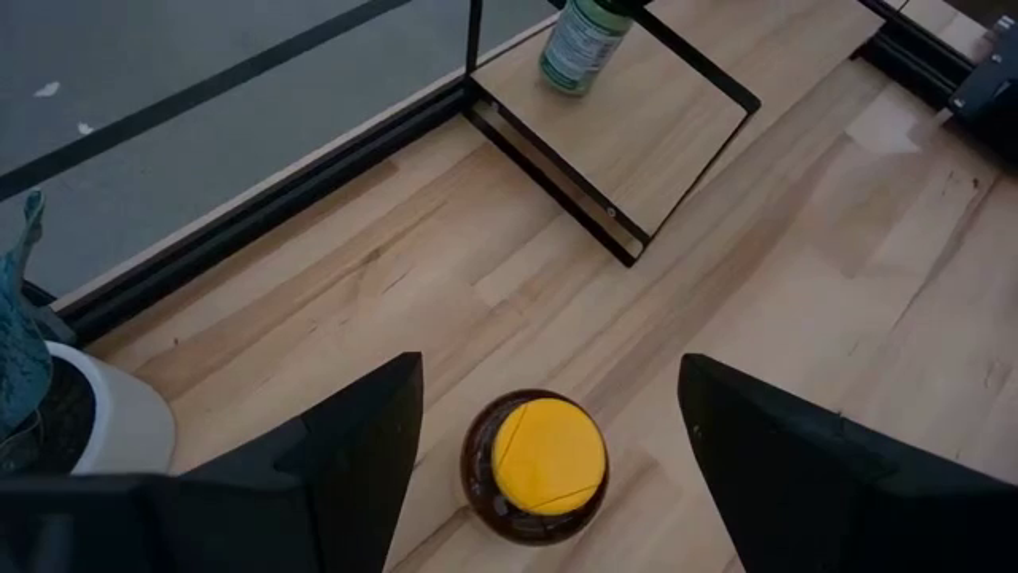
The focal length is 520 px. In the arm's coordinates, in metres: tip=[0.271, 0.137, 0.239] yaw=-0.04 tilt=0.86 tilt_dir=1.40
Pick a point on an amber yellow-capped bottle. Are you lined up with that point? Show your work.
Amber yellow-capped bottle: pixel (535, 467)
Going straight down, the gripper lands at: (497, 472)
Offset right in the image ≈ 0.016 m
Offset up in the image ≈ 0.003 m
Image right, in the arm's axes = (cos(yaw), sin(yaw)) = (cos(-0.04), sin(-0.04)) = (0.999, -0.040)
Image up, in the arm's axes = (-sin(yaw), cos(yaw)) = (0.040, 0.999)
Move = offset right · image right + offset up · image up = 0.016 · (0.999, -0.040) + 0.003 · (0.040, 0.999) = (0.016, 0.002) m
Target = tip + move = (0.271, 0.137) + (0.016, 0.002) = (0.287, 0.139) m
Length of the move = √(0.016² + 0.002²) = 0.016 m
Lined up (within 0.02 m)? 0.016 < 0.02, so yes
